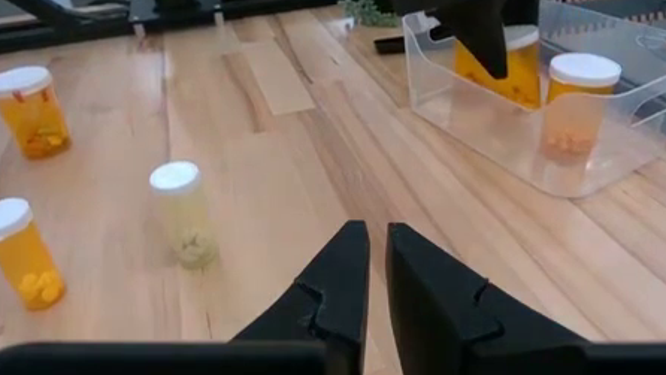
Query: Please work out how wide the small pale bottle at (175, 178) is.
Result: That'd be about 1.0 inches.
